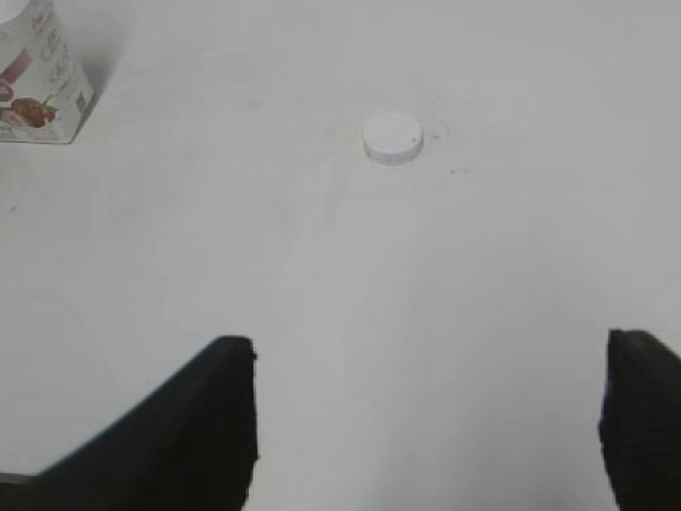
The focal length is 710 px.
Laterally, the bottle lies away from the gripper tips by 9.1 inches left.
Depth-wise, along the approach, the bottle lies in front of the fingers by 12.9 inches.
